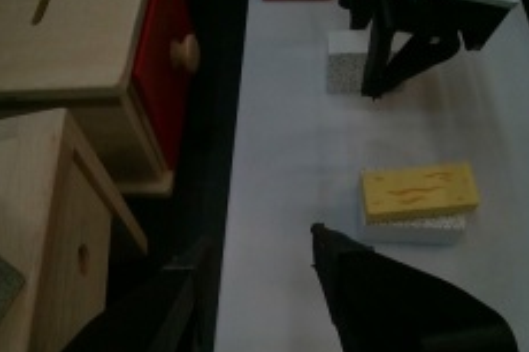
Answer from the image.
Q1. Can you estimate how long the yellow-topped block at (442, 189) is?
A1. Approximately 73mm

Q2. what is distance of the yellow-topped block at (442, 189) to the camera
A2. Approximately 242mm

